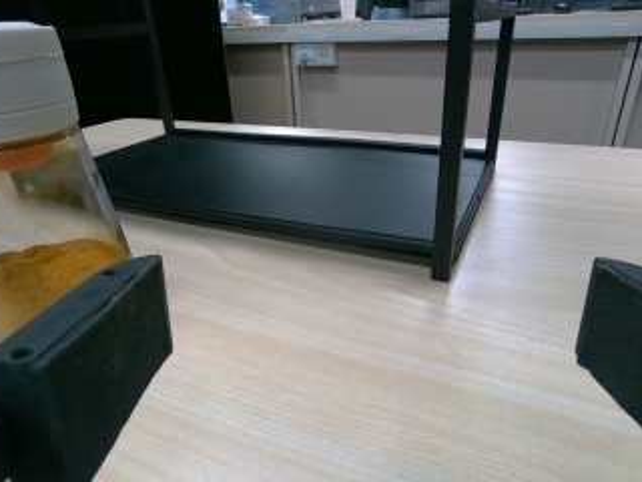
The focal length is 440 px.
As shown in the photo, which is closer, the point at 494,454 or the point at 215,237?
the point at 494,454

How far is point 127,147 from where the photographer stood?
0.603 meters

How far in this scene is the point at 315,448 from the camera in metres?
0.175

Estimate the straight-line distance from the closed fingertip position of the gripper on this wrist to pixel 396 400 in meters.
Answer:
0.109

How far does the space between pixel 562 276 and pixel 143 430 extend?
0.861ft

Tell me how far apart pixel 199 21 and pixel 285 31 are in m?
0.329

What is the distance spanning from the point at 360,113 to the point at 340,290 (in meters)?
1.474

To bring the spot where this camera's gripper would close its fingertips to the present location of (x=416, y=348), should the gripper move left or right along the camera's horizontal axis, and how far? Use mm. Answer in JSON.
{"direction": "right", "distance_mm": 38}

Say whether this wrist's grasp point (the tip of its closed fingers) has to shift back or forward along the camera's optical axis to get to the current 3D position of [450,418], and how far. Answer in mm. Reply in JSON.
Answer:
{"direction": "forward", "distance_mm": 73}

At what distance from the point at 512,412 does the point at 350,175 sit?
30.0cm

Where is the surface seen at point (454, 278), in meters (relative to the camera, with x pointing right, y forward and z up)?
(0.088, 0.285, -0.024)

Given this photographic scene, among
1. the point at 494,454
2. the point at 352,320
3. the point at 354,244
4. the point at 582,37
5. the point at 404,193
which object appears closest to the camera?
the point at 494,454

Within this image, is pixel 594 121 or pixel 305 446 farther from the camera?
pixel 594 121

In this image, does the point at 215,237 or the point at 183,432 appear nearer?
the point at 183,432

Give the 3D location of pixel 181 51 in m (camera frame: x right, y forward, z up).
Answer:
(-0.449, 1.413, 0.612)

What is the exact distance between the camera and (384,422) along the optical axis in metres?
0.186

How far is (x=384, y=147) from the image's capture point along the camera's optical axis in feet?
1.709

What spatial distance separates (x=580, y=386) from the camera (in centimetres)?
19.8

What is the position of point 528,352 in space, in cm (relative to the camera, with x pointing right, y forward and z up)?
(10.6, 22.1, -5.7)

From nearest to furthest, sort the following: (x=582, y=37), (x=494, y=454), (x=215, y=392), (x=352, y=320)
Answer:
1. (x=494, y=454)
2. (x=215, y=392)
3. (x=352, y=320)
4. (x=582, y=37)

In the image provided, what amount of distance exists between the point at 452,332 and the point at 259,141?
1.403ft

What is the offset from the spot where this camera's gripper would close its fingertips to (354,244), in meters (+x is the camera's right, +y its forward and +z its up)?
(0.013, 0.209, 0.004)

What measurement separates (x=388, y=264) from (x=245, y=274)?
3.89 inches

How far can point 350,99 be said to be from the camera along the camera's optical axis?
1649 mm

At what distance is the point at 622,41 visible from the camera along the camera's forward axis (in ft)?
3.847

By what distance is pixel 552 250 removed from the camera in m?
0.317

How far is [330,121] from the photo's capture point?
173.5 centimetres
